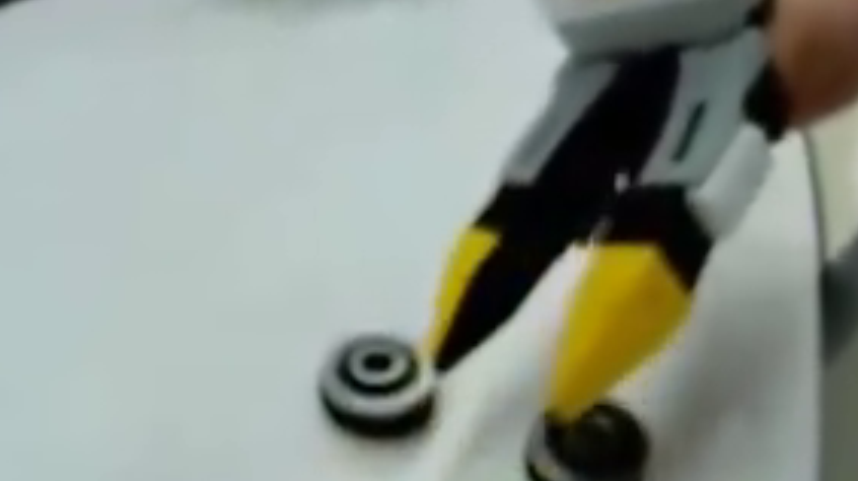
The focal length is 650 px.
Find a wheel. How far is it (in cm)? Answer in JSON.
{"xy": [375, 385], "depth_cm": 21.9}
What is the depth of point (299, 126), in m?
0.444
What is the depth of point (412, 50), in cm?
60.1
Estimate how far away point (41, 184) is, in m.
0.363
